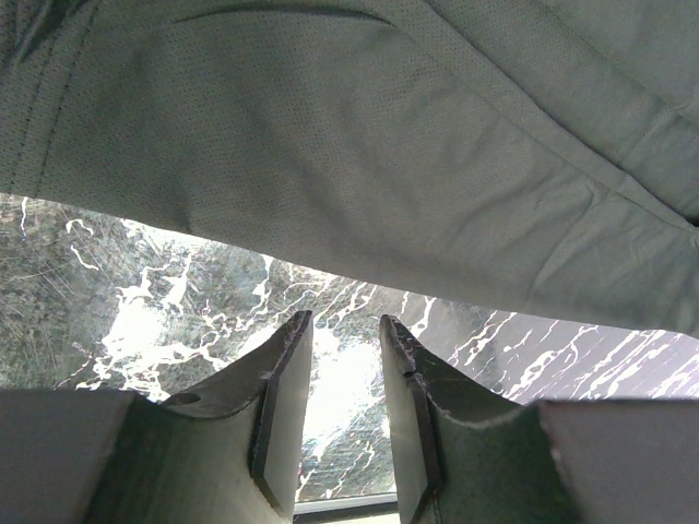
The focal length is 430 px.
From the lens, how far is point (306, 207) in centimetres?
17.9

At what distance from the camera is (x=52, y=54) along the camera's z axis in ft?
0.370

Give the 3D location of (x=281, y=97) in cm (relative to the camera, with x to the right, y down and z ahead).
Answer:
(-2.4, -5.9, 14.8)

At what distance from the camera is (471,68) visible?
16.9 cm

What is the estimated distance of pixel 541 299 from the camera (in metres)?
0.292

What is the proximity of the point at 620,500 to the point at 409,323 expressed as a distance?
0.229 meters

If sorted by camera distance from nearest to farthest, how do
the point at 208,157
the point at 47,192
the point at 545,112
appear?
1. the point at 47,192
2. the point at 208,157
3. the point at 545,112

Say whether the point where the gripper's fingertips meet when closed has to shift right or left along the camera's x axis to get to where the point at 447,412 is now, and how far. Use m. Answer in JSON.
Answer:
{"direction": "right", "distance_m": 0.017}

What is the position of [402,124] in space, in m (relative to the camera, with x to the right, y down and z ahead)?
(0.021, -0.058, 0.173)

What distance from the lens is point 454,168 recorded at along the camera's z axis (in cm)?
19.7

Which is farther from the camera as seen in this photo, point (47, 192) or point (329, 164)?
point (329, 164)

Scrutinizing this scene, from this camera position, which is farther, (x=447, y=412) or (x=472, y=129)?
(x=472, y=129)

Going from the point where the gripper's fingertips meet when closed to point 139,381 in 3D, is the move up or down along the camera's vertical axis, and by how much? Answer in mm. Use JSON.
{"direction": "down", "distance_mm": 37}

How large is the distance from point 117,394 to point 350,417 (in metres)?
0.282

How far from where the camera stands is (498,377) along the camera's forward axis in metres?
0.345

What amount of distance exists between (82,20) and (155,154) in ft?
0.135

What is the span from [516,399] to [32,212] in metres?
0.379

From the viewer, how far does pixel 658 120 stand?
227 mm

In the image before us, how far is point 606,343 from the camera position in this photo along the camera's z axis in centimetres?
38.3

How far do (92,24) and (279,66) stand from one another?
0.054 m

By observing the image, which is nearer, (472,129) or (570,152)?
(472,129)

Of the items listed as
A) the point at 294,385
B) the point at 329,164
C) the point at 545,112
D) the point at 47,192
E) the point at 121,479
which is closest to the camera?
the point at 121,479

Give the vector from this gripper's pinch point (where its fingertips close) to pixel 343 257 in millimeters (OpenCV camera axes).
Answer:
(-2, -24, 54)

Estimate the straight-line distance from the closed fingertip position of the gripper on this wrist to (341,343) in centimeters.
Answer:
9.9

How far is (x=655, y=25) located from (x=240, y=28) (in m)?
0.184

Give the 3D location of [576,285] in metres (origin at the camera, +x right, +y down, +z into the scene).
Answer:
(0.159, 0.014, 0.300)

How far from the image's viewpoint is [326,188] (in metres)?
0.177
